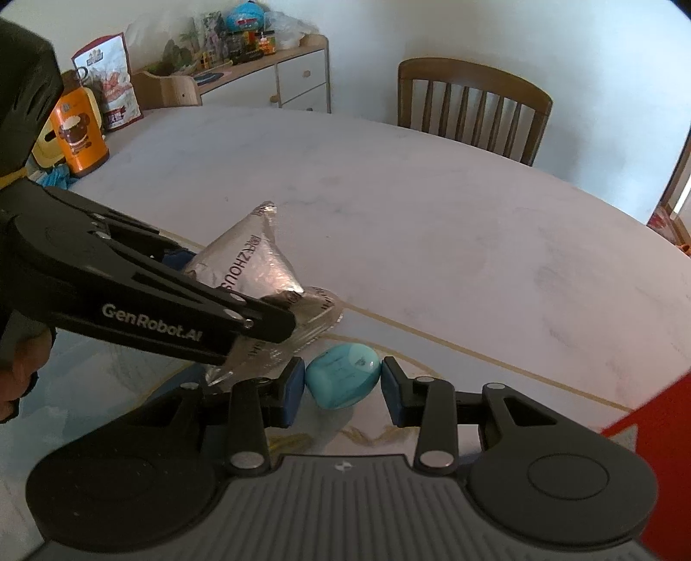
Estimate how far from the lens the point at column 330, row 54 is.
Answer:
approx. 92.5 cm
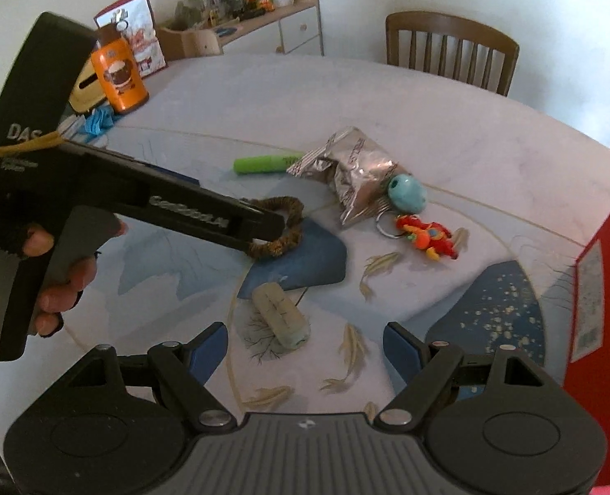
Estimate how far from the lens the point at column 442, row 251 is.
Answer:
approx. 22.5 cm
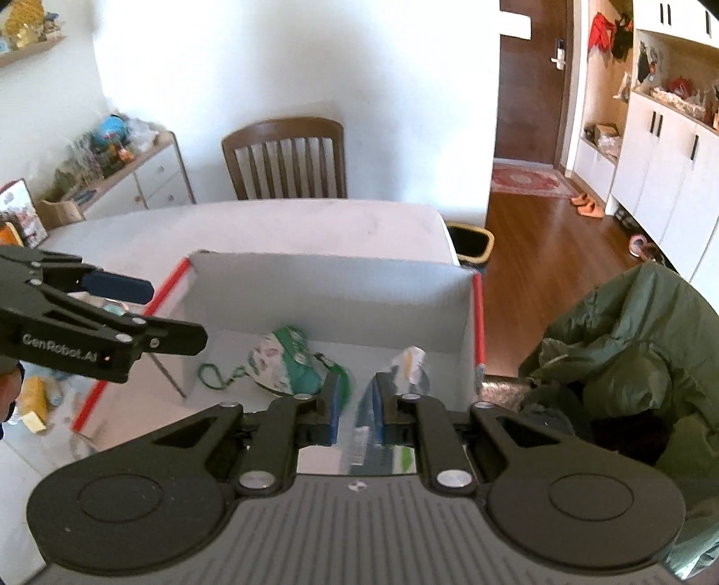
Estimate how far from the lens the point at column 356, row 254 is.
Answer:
approx. 46.8 cm
